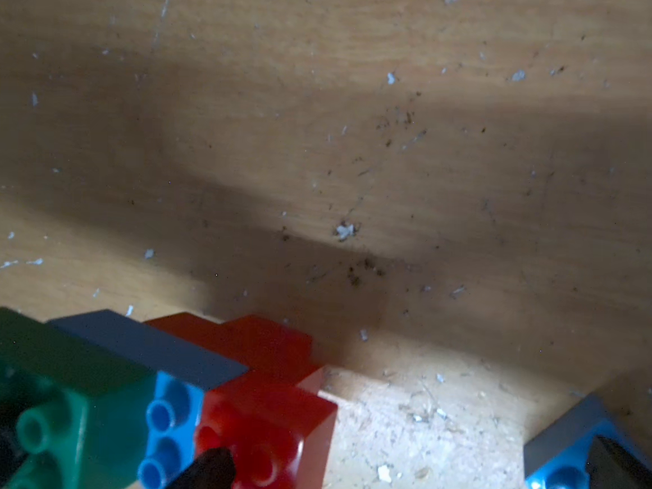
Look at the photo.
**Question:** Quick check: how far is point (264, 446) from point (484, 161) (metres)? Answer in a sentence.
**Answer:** The direct distance between point (264, 446) and point (484, 161) works out to 0.104 m.

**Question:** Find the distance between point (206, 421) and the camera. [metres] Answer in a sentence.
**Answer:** The camera sees point (206, 421) at a depth of 0.100 m.

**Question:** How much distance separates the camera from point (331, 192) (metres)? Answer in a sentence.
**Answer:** By my estimate, point (331, 192) is 0.151 m from the camera.

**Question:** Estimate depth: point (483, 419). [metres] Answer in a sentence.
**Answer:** Point (483, 419) sits 0.125 m from the camera.

